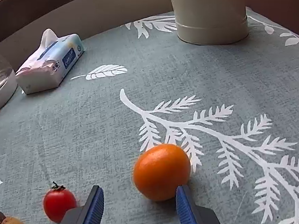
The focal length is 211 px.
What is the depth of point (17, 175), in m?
0.217
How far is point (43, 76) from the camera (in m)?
0.321
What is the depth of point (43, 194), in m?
0.189
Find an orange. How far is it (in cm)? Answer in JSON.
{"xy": [161, 171], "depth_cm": 13.5}
